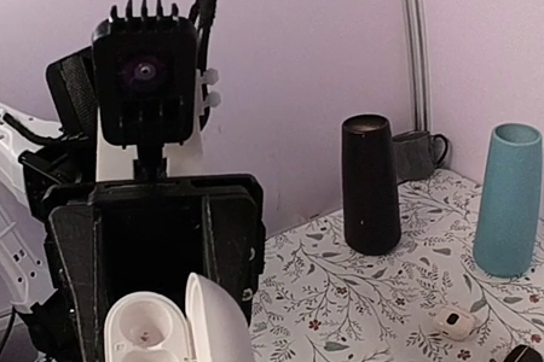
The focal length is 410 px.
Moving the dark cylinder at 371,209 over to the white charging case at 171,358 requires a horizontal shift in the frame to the left.
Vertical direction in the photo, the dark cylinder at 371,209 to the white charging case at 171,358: down.
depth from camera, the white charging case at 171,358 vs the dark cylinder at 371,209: closer
